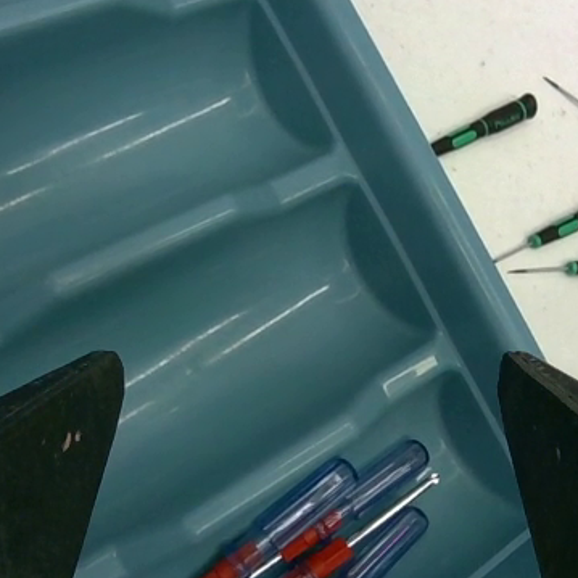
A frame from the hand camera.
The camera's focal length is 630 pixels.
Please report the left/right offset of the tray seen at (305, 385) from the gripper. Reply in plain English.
It comes to 1.0 cm left.

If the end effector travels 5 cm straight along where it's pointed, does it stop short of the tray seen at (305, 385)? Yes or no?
Yes.

